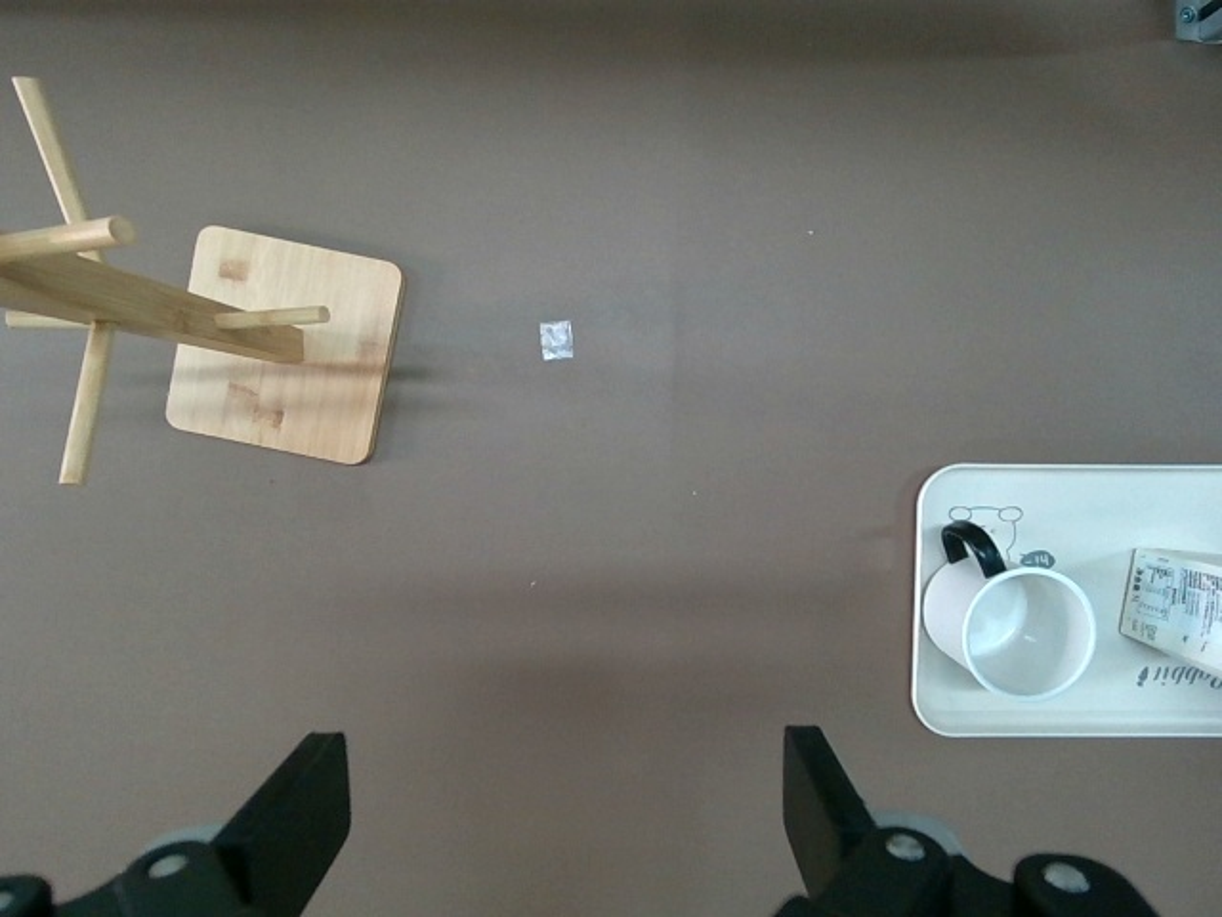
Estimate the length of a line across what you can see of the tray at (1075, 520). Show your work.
Actual size ≈ 22.0 cm
Edge pixels: (1066, 467), (1066, 736)
Apparent size = 736 − 467 = 269 px
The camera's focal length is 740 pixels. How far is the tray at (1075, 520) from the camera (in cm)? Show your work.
Depth = focal length × actual size / apparent size = 740 × 22.0 / 269 = 60.5 cm
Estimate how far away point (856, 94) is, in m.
0.575
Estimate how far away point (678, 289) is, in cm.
58.1
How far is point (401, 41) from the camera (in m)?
0.569
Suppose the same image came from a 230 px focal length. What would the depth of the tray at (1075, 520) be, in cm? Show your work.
Depth = focal length × actual size / apparent size = 230 × 22.0 / 269 = 18.8 cm
